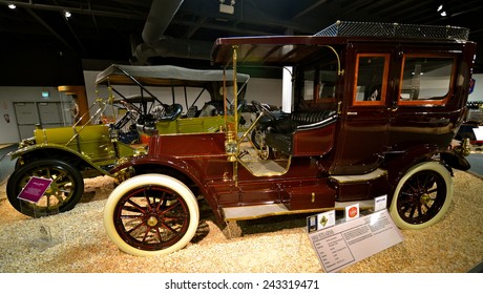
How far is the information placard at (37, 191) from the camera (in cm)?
243.0
